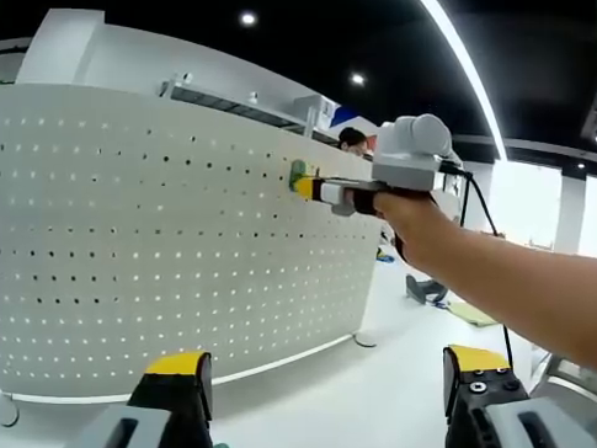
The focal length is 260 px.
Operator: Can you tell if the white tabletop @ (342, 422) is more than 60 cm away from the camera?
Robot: No.
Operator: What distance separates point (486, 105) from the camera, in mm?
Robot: 2413 mm.
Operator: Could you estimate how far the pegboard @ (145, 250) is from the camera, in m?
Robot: 0.248 m.
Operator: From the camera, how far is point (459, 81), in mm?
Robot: 2616 mm.
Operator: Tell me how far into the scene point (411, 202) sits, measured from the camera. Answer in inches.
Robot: 8.9 in.
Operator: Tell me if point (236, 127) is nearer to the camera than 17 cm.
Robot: No.
